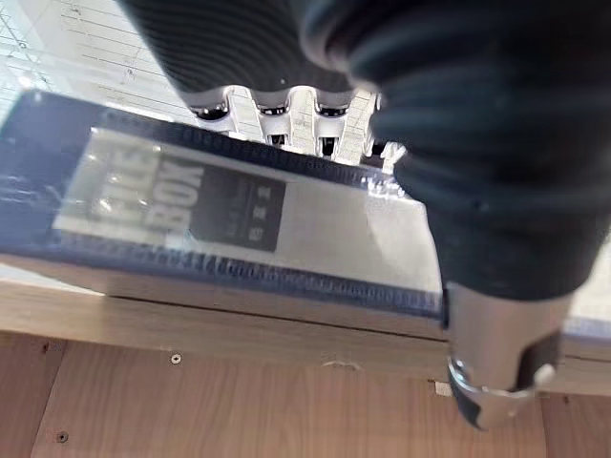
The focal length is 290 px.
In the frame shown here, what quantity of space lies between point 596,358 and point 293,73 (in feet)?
0.64

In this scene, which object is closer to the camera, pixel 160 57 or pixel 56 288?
pixel 160 57

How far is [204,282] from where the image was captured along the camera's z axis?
0.216 feet

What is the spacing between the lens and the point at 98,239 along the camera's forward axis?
6.1 cm

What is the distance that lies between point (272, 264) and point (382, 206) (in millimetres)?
38

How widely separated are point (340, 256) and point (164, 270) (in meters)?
0.04

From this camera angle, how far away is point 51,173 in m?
0.06

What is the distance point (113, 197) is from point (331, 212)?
0.05 meters

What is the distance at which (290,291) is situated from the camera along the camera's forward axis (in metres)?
0.07

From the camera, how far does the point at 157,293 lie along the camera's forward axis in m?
0.09

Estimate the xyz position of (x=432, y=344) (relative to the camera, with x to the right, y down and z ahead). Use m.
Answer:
(0.055, 0.050, 0.136)

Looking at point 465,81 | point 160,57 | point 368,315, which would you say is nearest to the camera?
point 465,81

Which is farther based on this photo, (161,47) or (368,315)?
(368,315)

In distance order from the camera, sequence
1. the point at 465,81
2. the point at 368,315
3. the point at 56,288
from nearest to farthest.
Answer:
1. the point at 465,81
2. the point at 368,315
3. the point at 56,288

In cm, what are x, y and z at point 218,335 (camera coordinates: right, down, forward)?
(-3.9, 3.9, 11.6)

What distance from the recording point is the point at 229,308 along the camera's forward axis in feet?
0.36

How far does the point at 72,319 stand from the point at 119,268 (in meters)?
0.07

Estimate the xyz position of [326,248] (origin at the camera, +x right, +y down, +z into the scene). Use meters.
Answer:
(0.003, 0.003, 0.078)

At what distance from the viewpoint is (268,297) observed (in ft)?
0.25

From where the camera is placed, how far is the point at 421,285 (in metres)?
0.08

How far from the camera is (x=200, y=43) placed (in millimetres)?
62

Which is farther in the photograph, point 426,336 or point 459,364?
point 426,336

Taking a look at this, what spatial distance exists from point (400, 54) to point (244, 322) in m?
0.11
